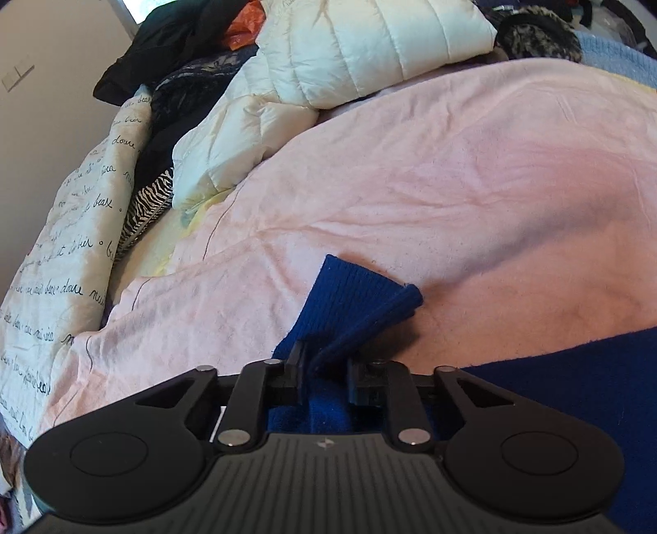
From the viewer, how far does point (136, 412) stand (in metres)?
0.06

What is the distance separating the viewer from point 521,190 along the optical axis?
0.551 feet

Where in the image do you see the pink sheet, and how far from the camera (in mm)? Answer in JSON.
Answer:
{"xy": [452, 185], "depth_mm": 194}

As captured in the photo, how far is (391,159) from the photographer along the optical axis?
0.24m

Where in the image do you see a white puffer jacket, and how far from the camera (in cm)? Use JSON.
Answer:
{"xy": [361, 45], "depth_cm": 28.8}

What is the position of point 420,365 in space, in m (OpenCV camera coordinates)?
(0.045, 0.045, 0.138)

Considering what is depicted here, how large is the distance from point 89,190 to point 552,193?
74.7 cm

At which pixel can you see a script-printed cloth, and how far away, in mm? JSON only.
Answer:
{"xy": [61, 255], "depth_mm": 360}

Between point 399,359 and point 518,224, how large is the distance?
0.11 m

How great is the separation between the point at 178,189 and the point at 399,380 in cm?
36.0

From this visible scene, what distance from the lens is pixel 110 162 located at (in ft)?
1.31

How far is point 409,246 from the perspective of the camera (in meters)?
0.18

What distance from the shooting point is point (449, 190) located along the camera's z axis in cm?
19.3

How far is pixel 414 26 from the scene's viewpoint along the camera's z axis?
0.866 ft

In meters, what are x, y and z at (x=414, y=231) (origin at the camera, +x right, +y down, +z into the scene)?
(0.054, -0.025, 0.182)

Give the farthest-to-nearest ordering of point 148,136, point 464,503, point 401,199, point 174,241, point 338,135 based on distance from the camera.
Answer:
point 148,136 → point 174,241 → point 338,135 → point 401,199 → point 464,503

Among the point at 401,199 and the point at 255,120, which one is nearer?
the point at 401,199

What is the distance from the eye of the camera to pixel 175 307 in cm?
21.7

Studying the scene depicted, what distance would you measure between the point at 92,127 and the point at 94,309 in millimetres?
1353

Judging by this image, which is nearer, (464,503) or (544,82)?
(464,503)
